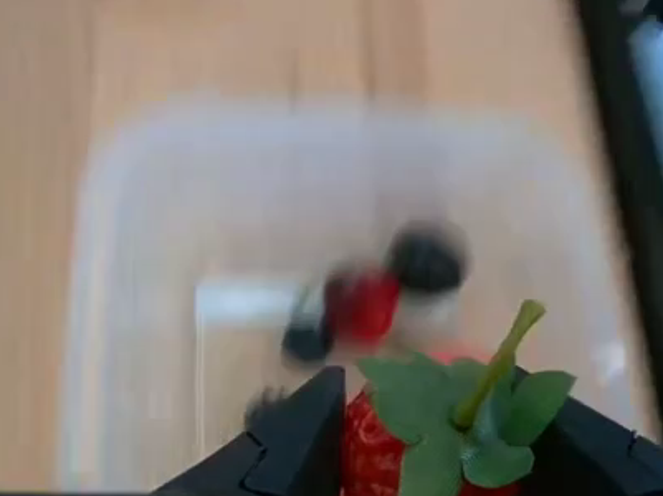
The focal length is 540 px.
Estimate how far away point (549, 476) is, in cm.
6.9
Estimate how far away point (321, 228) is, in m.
0.177
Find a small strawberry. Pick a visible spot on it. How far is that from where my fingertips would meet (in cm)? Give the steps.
Where the fingertips would meet: pixel (406, 391), depth ~ 11.0 cm
Small strawberry: pixel (445, 424), depth ~ 7.8 cm
Ahead = object depth - fingertip depth = 7.8 - 11.0 = -3.2 cm
Right of the fingertips ~ 0.3 cm
Down from the fingertips ~ -0.1 cm
Straight-line distance = sqrt(ahead**2 + right**2 + down**2) = sqrt((-3.2)**2 + 0.3**2 + (-0.1)**2) = 3.2 cm
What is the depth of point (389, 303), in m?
0.161
